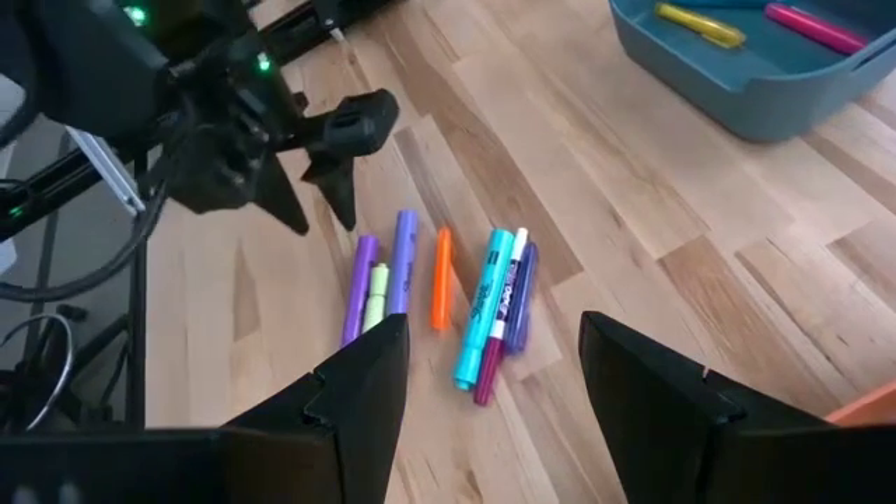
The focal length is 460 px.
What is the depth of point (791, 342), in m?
0.27
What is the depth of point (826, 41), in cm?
34.0
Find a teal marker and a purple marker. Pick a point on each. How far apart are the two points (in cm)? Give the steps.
Teal marker: at (483, 308), depth ~ 32.9 cm
Purple marker: at (366, 256), depth ~ 39.0 cm
Difference across the image ~ 10.4 cm
Depth difference = 39.0 - 32.9 = 6.1 cm
Straight-line distance = sqrt(difference across the image**2 + depth difference**2) = sqrt(10.4**2 + 6.1**2) = 12.1 cm
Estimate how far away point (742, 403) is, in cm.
6.3
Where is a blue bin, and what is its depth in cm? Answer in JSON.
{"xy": [770, 86], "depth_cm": 26.9}
